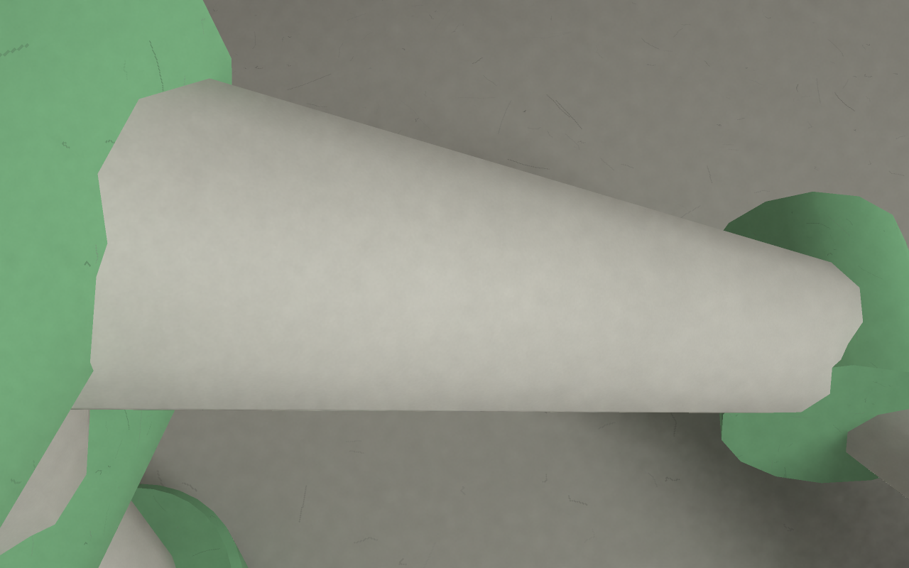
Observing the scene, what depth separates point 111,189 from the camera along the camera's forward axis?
116mm

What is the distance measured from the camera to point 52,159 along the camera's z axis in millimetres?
106

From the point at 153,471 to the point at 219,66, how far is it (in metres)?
0.307

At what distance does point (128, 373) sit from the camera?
0.129 m

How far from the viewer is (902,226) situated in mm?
521

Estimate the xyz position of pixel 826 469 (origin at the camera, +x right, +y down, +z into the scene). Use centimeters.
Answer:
(17.0, 8.5, 33.8)

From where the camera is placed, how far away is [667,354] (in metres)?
0.216

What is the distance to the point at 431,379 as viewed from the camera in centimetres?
16.9

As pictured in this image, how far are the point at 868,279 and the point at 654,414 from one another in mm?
146

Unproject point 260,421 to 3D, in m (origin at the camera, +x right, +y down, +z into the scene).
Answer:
(-0.109, 0.077, 0.414)

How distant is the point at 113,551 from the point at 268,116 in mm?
182

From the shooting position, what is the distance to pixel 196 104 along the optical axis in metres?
0.133

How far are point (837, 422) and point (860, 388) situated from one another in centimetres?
2.6

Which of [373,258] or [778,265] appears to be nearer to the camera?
[373,258]

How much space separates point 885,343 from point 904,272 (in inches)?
2.08

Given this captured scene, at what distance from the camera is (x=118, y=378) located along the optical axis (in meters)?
0.129

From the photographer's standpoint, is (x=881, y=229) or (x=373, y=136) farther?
(x=881, y=229)

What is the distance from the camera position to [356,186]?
0.486 feet

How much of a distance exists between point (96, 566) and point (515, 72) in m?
0.527

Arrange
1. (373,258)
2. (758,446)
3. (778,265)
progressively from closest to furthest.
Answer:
1. (373,258)
2. (778,265)
3. (758,446)

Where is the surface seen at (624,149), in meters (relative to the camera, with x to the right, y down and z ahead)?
(0.133, -0.105, 0.577)

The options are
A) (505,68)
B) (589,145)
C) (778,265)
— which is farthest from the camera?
(505,68)
